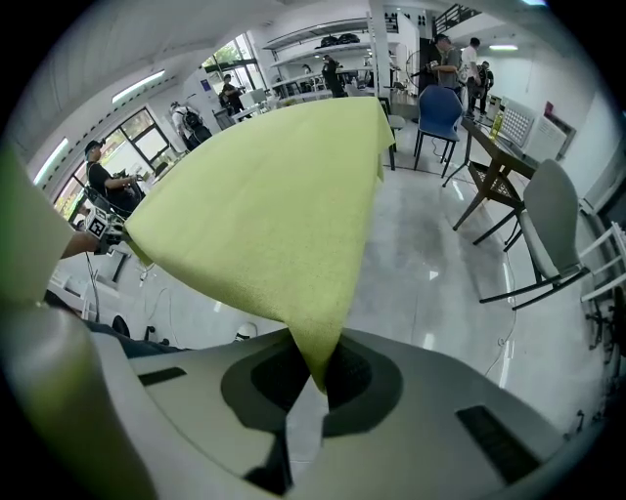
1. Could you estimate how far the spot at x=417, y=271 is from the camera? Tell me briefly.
Approximately 952 millimeters.
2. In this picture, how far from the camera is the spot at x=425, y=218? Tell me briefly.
About 1133 millimeters.
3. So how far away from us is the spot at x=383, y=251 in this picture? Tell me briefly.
Roughly 1088 millimeters from the viewpoint.
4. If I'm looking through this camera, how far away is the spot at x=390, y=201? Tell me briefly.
About 1304 millimeters from the camera.
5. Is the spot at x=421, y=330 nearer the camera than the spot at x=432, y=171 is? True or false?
true
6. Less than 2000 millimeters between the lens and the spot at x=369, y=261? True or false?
true
